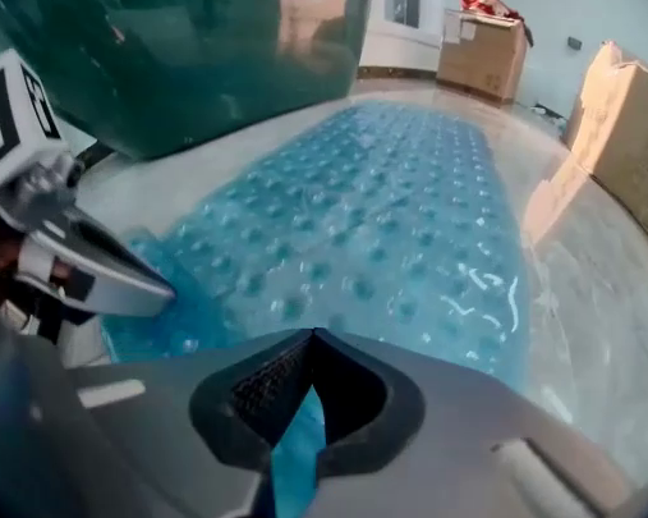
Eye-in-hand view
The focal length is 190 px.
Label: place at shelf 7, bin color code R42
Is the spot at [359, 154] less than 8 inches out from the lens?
No
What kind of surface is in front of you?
It is a shiny, pale, smooth surface that reflects the light.
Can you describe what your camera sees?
A blue, translucent, bumpy mat lies on a shiny pale surface beyond my gripper, with a large dark green object at the upper left, another gripper-like tool at the left, and cardboard boxes in the background.
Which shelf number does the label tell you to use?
The label says shelf 7.
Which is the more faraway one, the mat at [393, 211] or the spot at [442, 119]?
The spot at [442, 119] is deeper.
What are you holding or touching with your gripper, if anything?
Possibly the edge of something blue, but it's hard to tell.
